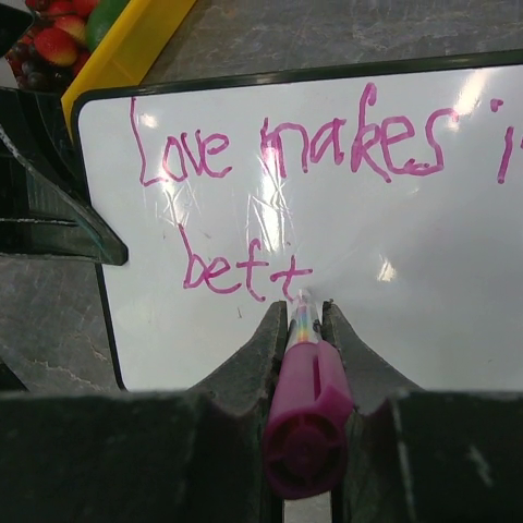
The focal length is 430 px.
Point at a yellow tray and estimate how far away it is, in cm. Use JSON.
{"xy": [145, 26], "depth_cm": 46.0}
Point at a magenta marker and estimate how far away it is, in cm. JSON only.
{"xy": [305, 444], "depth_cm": 7.2}
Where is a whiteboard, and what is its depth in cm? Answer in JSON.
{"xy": [464, 204], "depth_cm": 18.3}
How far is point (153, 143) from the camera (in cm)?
23.7
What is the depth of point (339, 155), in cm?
19.9
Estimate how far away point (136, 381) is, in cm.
30.0
